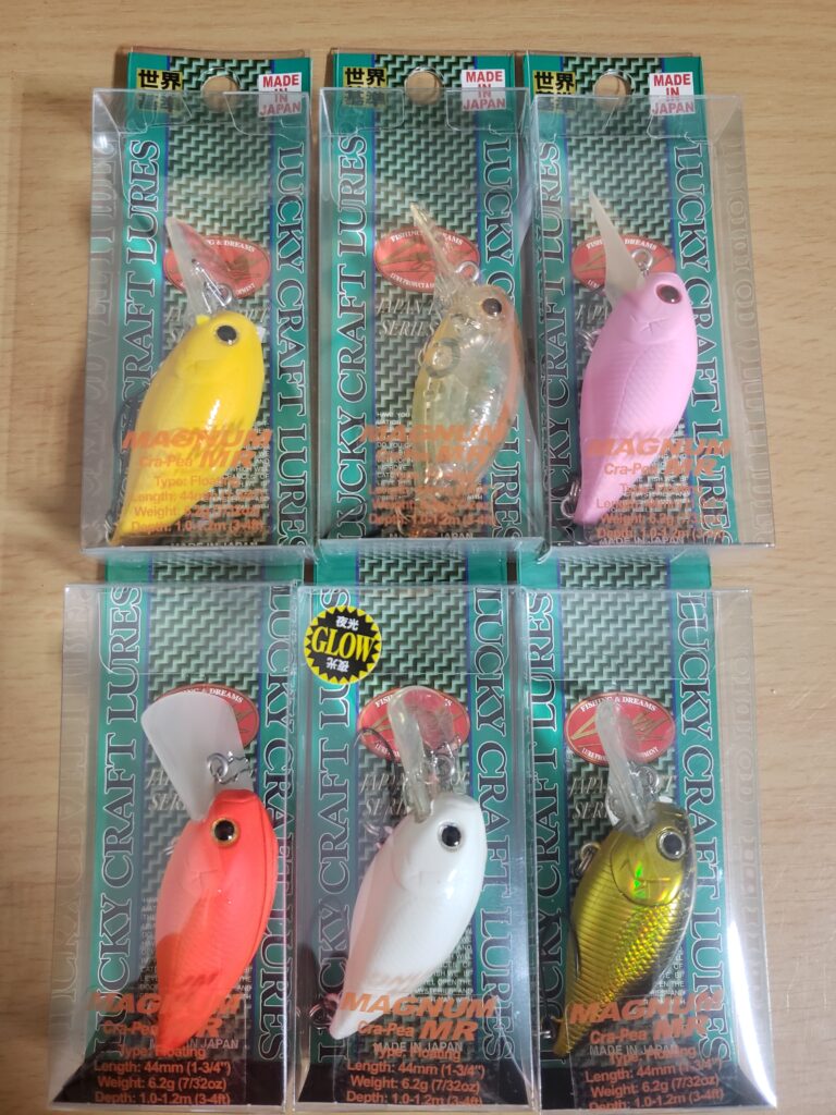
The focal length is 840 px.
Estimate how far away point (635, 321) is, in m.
0.139
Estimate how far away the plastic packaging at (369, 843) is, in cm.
13.6
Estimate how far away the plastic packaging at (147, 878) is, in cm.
13.6
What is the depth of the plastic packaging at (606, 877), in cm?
13.7
